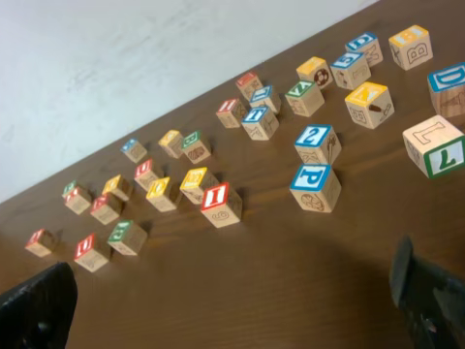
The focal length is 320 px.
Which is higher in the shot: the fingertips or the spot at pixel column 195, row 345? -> the fingertips
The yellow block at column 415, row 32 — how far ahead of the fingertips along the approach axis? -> 0.293 meters
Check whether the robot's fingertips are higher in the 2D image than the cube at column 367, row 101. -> no
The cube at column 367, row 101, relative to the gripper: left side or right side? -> right
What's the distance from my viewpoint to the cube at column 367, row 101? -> 0.297 meters
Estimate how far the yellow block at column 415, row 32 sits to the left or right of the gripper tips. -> 0.194 meters to the right
